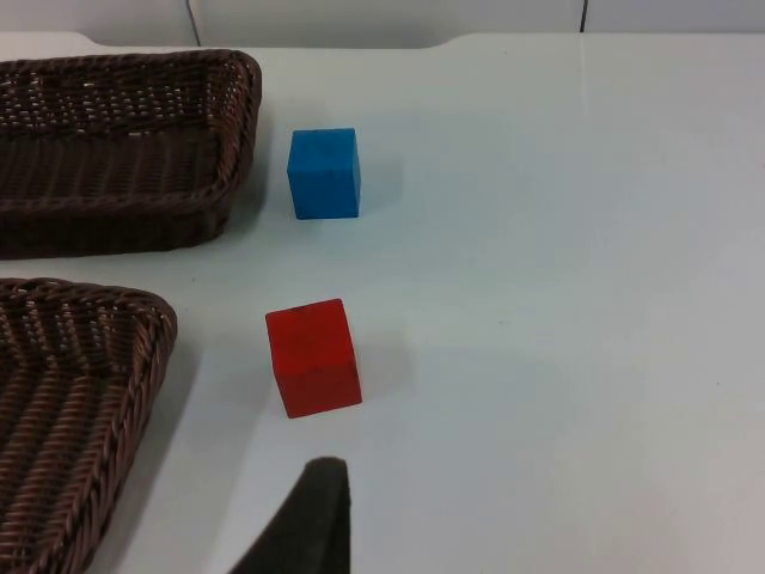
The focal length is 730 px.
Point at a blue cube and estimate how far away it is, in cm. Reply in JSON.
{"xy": [324, 173], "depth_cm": 53.7}
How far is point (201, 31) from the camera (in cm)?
77.1
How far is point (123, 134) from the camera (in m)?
0.634
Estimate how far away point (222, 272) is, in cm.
54.1
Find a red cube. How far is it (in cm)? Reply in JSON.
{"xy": [313, 356], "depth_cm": 42.5}
